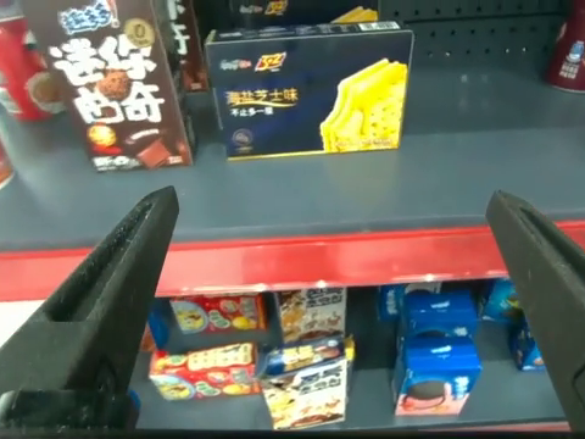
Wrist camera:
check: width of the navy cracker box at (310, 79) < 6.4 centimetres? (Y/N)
N

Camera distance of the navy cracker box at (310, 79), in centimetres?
Close to 32 centimetres.

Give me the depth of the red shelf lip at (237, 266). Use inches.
Maybe 12 inches.

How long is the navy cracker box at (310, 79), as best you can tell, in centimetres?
Roughly 16 centimetres.

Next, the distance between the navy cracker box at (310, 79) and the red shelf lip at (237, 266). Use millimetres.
157 millimetres

